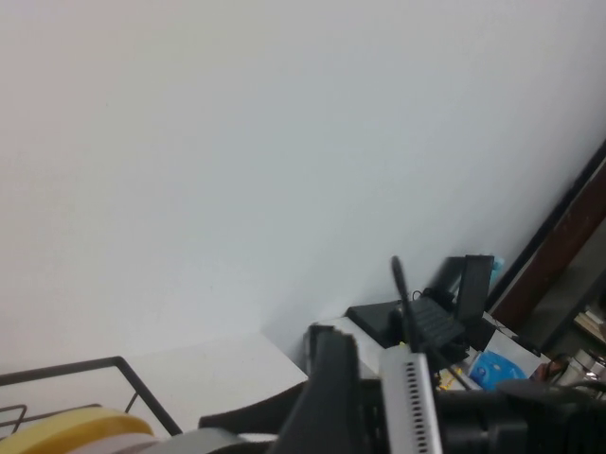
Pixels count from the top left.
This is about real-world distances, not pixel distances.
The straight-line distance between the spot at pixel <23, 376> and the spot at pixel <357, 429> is 0.64 m.
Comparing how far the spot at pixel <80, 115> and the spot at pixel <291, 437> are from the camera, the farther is the spot at pixel <80, 115>.
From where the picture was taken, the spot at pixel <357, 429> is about 0.08 m away.
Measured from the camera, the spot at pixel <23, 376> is 0.62 m away.
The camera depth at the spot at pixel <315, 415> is 0.08 m.
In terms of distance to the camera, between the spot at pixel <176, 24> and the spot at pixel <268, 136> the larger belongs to the spot at pixel <268, 136>.
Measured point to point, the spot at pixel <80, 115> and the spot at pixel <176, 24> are 0.13 m apart.
